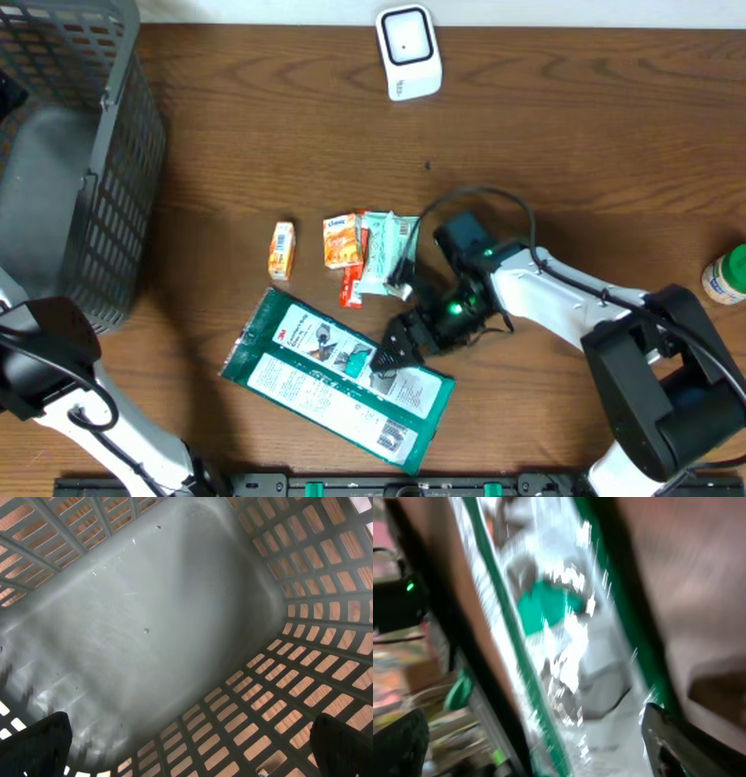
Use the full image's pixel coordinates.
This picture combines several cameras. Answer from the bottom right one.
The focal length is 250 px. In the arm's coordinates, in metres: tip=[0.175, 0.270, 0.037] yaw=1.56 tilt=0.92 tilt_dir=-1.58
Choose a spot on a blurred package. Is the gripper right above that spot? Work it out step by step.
Blurred package: pixel (584, 645)
Going straight down, the gripper lands at: (589, 695)
Error right in the image ≈ -0.007 m
Error up in the image ≈ 0.022 m
Image right, in the arm's axes = (cos(yaw), sin(yaw)) = (cos(1.56), sin(1.56)) = (0.011, 1.000)
Image up, in the arm's axes = (-sin(yaw), cos(yaw)) = (-1.000, 0.011)
Move = error right × image right + error up × image up = -0.007 × (0.011, 1.000) + 0.022 × (-1.000, 0.011) = (-0.022, -0.007) m
New position = tip + move = (0.175, 0.270) + (-0.022, -0.007) = (0.153, 0.263) m
Distance to move = √((-0.022)² + (-0.007)²) = 0.023 m
Lined up (within 0.02 m)? 0.023 ≥ 0.02, so no
